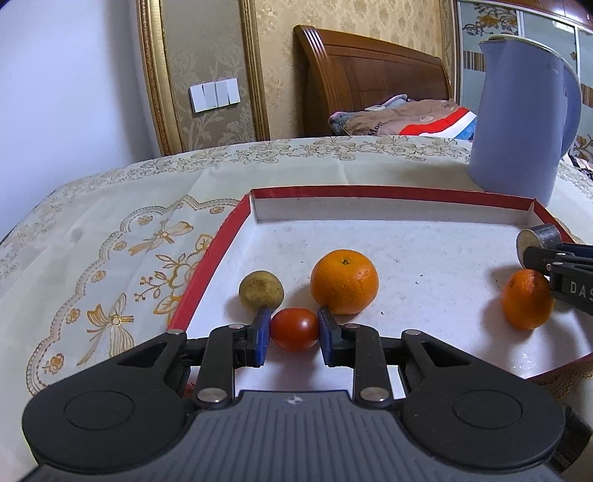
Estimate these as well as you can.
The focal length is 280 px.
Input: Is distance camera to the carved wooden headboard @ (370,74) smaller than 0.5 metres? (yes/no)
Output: No
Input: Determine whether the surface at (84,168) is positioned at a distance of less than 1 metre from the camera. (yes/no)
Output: Yes
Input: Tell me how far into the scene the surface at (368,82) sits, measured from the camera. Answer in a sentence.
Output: I'd estimate 1.154 metres.
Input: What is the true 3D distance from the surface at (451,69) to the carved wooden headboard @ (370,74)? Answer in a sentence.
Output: That's roughly 1.748 metres.
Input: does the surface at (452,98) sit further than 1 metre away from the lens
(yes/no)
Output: Yes
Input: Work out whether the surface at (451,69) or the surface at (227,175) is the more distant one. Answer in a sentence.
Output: I'd go with the surface at (451,69).
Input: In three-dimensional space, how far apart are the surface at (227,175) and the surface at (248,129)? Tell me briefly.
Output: Straight line: 0.616 metres.
